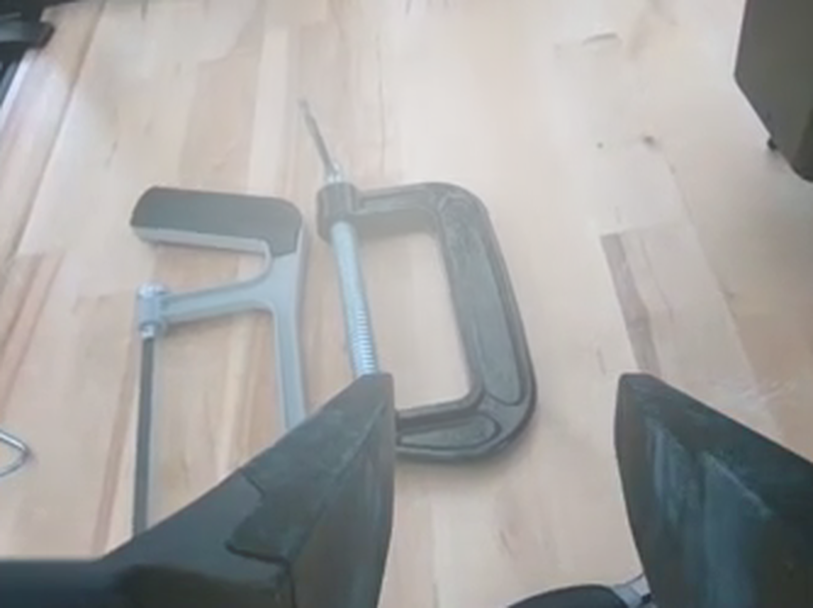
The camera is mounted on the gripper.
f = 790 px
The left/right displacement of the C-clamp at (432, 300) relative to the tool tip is 13 mm left.
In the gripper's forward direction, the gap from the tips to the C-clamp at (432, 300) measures 239 mm.
